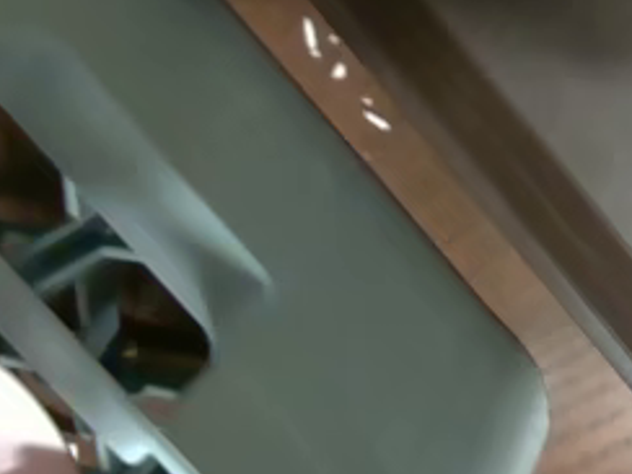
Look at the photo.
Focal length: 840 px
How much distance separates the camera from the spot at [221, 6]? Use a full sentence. Along the camera's viewing axis, the spot at [221, 6] is 7.6 inches out.
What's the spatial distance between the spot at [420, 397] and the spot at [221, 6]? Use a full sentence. Measured point to point, the spot at [420, 397] and the spot at [221, 6] are 3.8 inches apart.
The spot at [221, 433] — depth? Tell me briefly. The spot at [221, 433] sits 4.7 inches from the camera.
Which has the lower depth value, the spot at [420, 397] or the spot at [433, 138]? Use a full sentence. For the spot at [420, 397] versus the spot at [433, 138], closer to the camera is the spot at [420, 397].
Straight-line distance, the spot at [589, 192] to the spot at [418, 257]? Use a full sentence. As the crow flies, the spot at [589, 192] to the spot at [418, 257] is 1.6 inches.
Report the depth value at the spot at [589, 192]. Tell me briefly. The spot at [589, 192] is at a depth of 7.0 inches.
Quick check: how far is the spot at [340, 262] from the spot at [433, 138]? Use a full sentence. The direct distance between the spot at [340, 262] and the spot at [433, 138] works out to 1.5 inches.
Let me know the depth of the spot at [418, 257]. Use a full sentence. From the lens, the spot at [418, 257] is about 7.4 inches away.
